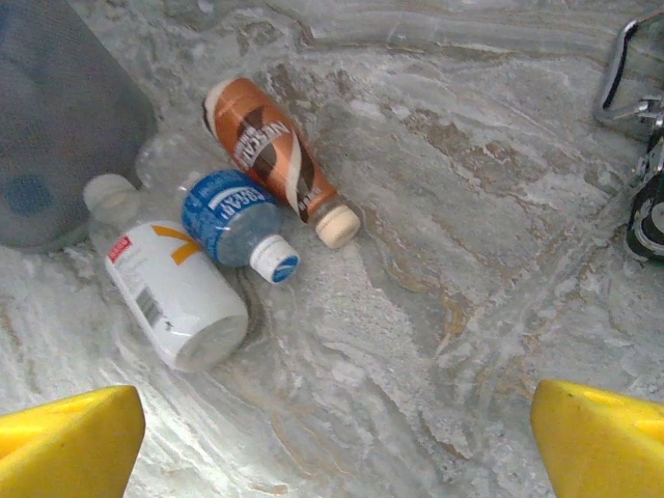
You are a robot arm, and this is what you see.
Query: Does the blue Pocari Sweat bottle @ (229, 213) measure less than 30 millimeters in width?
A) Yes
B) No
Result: B)
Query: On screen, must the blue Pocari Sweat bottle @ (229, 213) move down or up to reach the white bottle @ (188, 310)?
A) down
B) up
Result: A)
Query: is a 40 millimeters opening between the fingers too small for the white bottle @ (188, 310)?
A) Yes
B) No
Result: A)
